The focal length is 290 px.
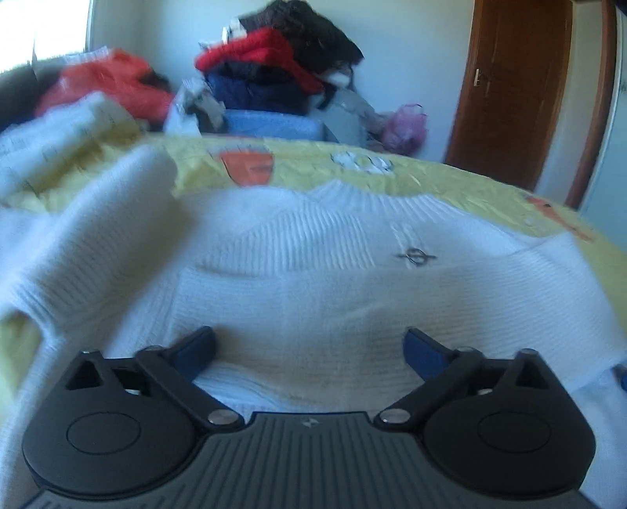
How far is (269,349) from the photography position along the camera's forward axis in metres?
0.139

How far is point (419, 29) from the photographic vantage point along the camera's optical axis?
144.2 cm

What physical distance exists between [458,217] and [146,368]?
312mm

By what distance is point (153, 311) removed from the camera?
144 millimetres

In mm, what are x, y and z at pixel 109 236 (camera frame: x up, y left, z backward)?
(14, 111, -136)

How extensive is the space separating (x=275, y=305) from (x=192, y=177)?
201mm

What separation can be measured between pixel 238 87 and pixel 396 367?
55.43 inches

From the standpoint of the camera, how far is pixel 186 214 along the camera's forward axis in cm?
23.6

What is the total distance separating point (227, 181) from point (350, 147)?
0.883 ft

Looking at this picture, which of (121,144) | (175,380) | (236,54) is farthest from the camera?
(236,54)

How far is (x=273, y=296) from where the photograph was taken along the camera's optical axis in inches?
6.87

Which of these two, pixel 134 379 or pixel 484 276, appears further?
pixel 484 276

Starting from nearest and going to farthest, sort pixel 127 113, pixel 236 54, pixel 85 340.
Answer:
1. pixel 85 340
2. pixel 127 113
3. pixel 236 54

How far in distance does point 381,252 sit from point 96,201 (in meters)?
0.204

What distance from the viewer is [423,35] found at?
1.458 meters

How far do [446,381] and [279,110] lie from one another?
4.735ft

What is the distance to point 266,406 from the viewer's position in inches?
4.58

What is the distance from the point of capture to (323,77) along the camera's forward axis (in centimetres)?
140.6

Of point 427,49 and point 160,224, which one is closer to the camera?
point 160,224

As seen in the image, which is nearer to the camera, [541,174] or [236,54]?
[236,54]

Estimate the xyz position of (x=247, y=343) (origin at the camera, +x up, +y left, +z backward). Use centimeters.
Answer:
(-4.2, 3.1, -14.2)

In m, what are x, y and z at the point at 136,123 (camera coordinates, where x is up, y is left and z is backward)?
(0.279, 0.350, -0.470)

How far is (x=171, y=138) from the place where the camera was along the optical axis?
45.9cm
